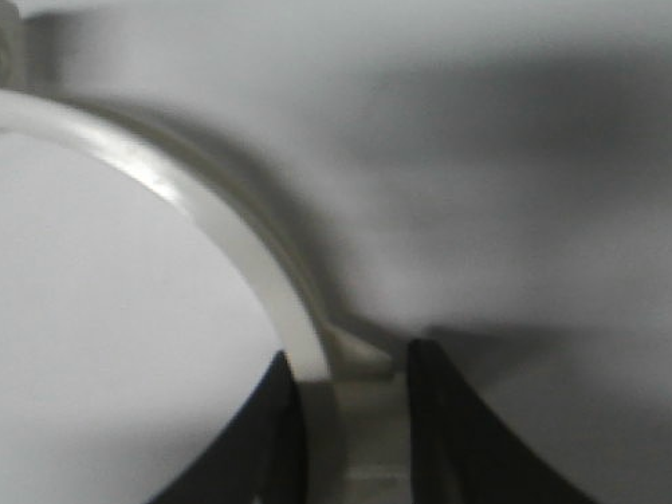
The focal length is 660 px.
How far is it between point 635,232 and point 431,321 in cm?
4.2

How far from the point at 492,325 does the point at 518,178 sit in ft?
0.095

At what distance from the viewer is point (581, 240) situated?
0.126 metres

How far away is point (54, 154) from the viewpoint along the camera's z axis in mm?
120

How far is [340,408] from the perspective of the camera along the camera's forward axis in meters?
0.109

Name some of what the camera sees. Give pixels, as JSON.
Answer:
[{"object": "curved band", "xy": [216, 215]}]

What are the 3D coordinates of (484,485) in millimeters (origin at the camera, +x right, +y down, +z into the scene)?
(16, 25, 73)

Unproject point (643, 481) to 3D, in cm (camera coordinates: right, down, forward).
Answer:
(6.1, 4.5, 13.3)

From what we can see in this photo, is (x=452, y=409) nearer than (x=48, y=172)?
Yes

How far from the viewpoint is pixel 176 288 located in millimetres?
124

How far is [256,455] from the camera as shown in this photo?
0.082 m

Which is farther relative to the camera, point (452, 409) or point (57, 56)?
point (57, 56)

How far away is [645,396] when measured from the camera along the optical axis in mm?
130

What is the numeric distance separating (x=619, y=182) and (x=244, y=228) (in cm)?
7.1

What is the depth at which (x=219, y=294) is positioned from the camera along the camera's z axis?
0.404ft

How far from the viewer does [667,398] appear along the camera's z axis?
0.426 feet

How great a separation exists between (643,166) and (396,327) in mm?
56
